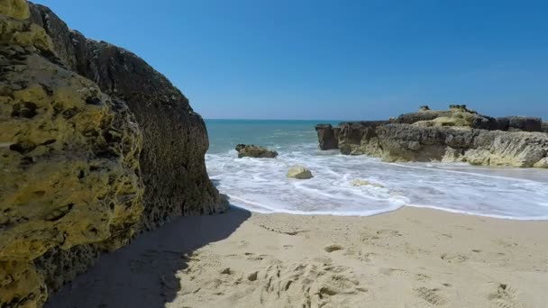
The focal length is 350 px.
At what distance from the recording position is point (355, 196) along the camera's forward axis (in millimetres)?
7254

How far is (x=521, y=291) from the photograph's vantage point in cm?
306

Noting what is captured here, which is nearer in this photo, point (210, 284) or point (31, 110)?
point (31, 110)

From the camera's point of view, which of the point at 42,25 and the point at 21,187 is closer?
the point at 21,187

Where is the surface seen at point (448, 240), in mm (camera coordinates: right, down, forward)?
(2256, 1113, 4559)

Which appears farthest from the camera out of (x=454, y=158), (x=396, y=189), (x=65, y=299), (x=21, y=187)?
(x=454, y=158)

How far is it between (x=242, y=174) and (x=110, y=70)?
6.31 m

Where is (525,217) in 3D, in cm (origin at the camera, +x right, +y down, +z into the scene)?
(416, 105, 582)

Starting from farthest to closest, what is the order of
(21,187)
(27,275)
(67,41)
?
(67,41)
(27,275)
(21,187)

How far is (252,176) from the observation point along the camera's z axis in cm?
1002

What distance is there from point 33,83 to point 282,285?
7.93 feet

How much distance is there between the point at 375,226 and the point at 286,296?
262cm

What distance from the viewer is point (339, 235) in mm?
4621

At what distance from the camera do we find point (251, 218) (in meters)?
5.43

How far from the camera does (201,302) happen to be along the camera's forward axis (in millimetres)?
2850

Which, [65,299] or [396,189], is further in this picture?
[396,189]

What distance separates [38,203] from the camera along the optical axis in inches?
58.7

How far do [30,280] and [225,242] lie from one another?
2517mm

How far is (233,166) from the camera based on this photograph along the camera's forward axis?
12.6 m

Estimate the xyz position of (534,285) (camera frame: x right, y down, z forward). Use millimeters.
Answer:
(2345, 1191, 3178)

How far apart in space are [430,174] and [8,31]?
11579 millimetres

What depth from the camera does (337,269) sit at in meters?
3.38

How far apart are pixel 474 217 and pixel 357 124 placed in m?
15.2
